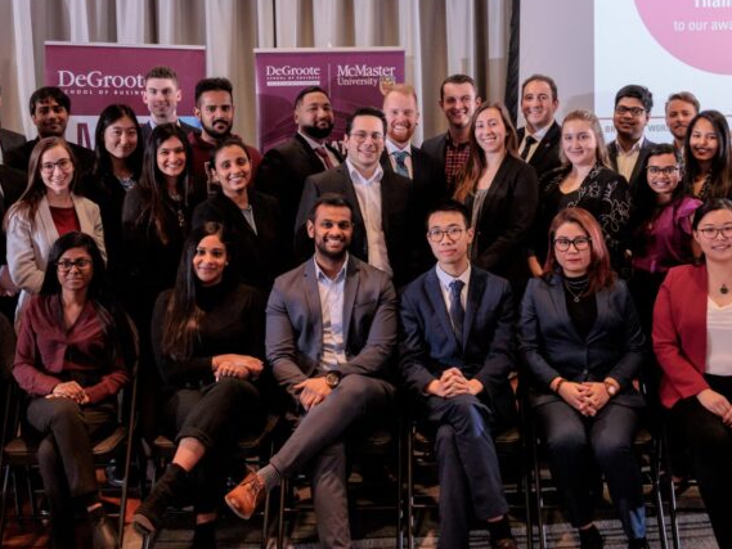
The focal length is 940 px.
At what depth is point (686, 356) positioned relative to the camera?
128 inches

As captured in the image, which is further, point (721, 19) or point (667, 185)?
point (721, 19)

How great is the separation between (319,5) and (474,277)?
2994 mm

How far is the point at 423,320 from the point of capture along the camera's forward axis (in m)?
3.40

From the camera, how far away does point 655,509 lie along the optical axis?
3.41 m

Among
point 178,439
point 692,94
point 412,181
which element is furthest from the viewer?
point 692,94

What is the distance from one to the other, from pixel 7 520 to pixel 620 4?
3954 millimetres

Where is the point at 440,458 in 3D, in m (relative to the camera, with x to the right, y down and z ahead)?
(0.24, 0.60, 3.11)

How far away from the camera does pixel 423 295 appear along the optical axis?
3400mm

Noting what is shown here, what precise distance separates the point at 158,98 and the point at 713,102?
298cm

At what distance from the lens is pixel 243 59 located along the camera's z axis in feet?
19.3

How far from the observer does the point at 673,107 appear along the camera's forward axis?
167 inches

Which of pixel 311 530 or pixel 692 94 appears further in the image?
pixel 692 94

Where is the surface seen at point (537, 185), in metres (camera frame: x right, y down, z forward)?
(0.68, -0.35, 3.70)

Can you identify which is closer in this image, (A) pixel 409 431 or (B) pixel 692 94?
(A) pixel 409 431

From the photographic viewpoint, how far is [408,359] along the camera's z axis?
11.2 feet

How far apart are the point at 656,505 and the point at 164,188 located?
2.19 meters

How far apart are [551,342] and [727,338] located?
59cm

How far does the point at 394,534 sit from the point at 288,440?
2.18 feet

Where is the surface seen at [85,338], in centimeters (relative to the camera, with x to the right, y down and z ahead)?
(-100, 23, 340)

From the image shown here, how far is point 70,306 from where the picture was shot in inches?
135

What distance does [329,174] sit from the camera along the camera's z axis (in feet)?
12.3

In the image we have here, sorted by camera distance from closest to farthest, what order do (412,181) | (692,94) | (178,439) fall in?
1. (178,439)
2. (412,181)
3. (692,94)
